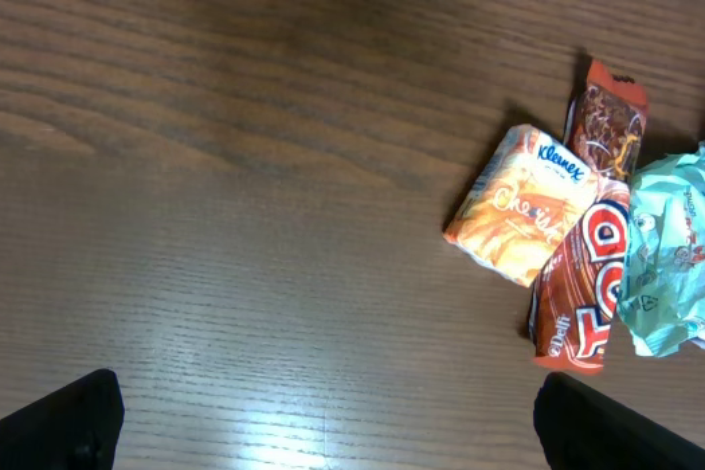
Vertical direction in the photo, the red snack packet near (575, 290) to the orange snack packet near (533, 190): up.
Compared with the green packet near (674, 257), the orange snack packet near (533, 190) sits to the left in the photo.
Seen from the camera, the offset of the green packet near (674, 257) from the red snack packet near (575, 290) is 4.8 centimeters to the right, 1.9 centimeters up and 1.1 centimeters back.
